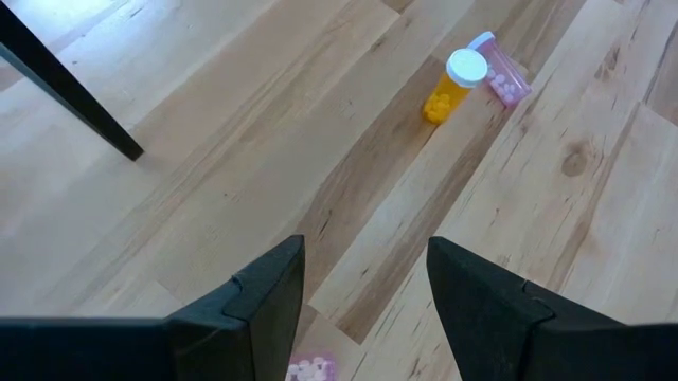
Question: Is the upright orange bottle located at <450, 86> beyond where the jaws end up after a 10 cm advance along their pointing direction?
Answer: yes

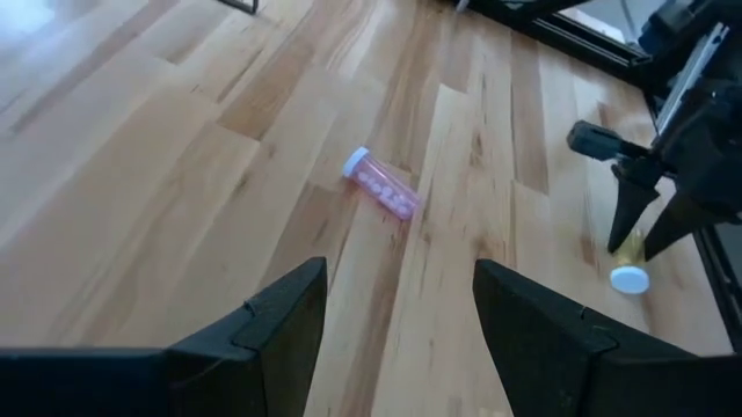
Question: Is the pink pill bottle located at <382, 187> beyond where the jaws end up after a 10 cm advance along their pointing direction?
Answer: yes

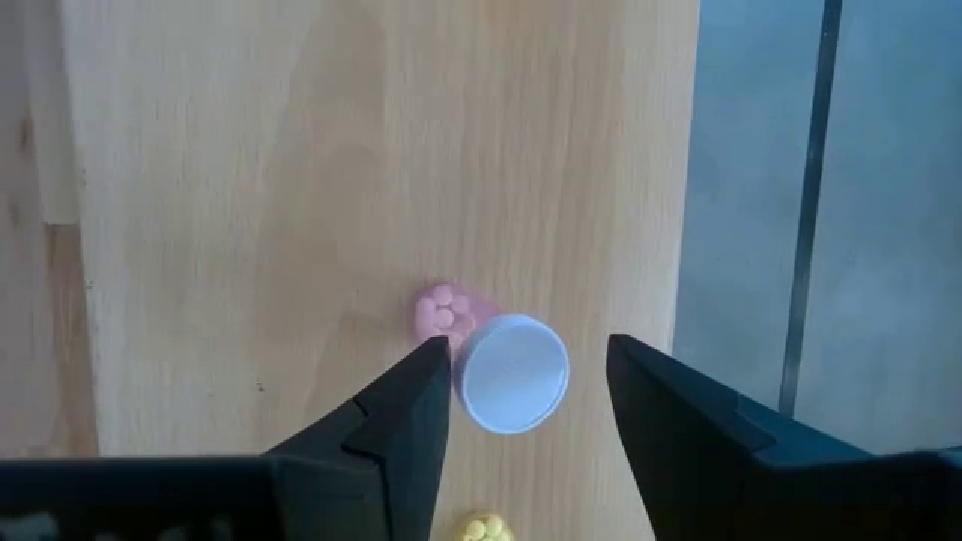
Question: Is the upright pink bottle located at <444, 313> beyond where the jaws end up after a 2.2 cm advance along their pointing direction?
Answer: yes

